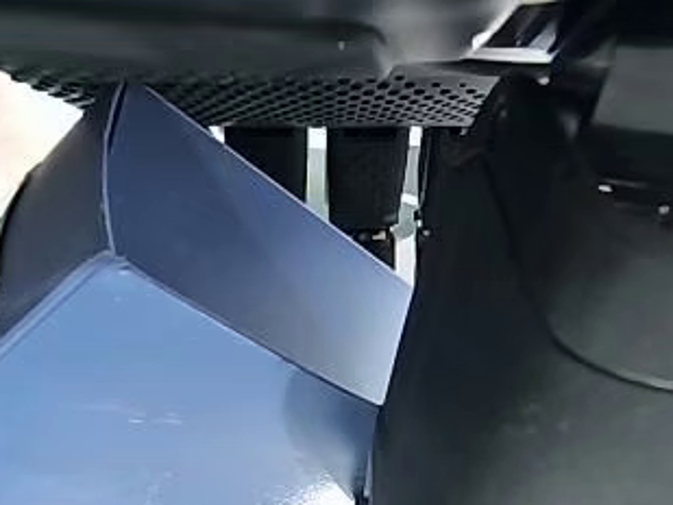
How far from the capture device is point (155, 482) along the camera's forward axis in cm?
9.4

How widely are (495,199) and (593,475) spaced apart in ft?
0.093

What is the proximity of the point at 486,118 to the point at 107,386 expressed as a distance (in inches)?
2.10

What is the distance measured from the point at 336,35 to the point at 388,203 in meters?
0.091

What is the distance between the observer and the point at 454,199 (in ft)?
0.227

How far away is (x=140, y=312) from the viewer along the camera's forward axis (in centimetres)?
7.2

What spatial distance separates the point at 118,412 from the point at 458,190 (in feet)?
0.164

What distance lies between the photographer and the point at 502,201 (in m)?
0.063

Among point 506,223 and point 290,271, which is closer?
point 506,223

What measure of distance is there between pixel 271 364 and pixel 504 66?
4.5cm

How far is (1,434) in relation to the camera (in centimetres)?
8.5

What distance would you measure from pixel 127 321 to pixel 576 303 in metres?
0.047

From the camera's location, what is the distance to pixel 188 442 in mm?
89

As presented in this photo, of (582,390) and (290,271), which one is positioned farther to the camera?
(290,271)

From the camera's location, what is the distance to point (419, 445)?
2.97 inches

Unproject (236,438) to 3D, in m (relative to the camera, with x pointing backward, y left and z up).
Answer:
(-0.089, 0.013, -0.025)

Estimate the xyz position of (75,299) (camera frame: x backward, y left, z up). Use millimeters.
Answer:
(-70, 28, -5)

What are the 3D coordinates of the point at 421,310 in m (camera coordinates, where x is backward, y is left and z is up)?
(-0.074, -0.010, -0.006)

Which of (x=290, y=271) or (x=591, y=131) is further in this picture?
(x=290, y=271)

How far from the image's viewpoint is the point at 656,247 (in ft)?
0.171

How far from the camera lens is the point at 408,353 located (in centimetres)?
7.7
